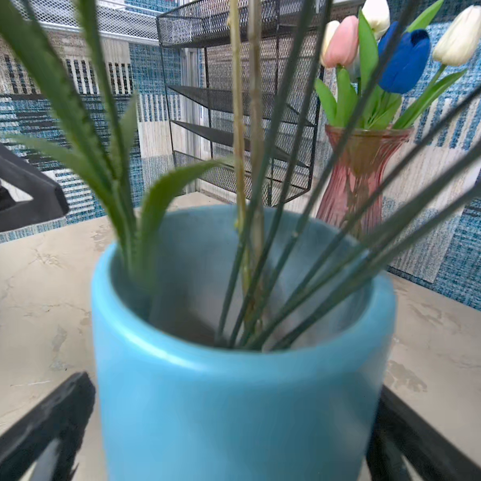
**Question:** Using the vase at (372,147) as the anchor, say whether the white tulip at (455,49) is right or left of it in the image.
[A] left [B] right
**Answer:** B

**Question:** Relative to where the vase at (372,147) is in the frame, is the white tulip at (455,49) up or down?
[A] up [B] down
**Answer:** A

